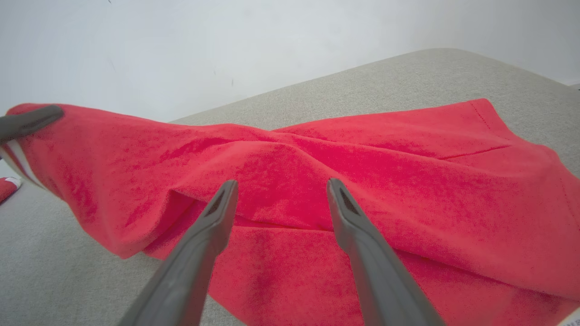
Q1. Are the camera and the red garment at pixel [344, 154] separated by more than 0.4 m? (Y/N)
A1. N.

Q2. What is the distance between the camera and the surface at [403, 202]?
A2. That's 16.3 cm.

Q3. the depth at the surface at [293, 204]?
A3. The camera is 17.5 cm from the surface at [293, 204].

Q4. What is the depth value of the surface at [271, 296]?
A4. Around 14.8 cm.

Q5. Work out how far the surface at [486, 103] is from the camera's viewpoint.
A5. That's 22.6 cm.

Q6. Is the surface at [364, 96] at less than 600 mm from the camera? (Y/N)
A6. Y.

